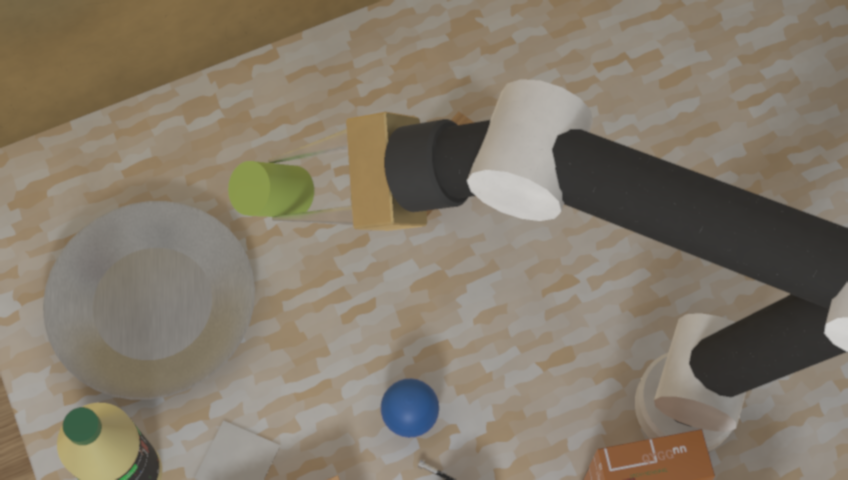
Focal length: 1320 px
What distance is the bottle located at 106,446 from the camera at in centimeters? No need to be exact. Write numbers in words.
One hundred thirteen centimetres
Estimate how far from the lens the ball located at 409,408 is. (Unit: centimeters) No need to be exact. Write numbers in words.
One hundred twenty-four centimetres
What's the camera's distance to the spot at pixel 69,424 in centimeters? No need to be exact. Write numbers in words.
One hundred eleven centimetres
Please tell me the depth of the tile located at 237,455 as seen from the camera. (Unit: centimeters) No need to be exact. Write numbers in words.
One hundred twenty-eight centimetres
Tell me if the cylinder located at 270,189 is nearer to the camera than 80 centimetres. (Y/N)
N
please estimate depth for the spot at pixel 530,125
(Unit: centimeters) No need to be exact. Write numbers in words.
Ninety-nine centimetres
